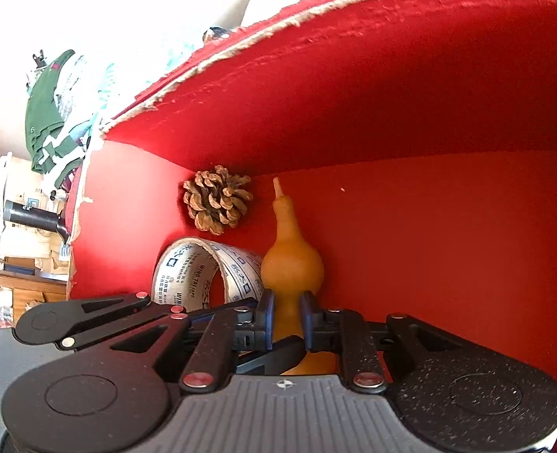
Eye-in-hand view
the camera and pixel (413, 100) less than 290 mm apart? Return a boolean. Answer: true
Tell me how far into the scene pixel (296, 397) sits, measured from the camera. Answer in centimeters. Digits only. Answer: 5.2
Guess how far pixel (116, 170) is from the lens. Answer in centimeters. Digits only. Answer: 18.1
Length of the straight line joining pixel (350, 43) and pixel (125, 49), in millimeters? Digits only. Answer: 721
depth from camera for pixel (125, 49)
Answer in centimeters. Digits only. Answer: 54.8
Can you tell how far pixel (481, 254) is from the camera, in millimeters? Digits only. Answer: 141
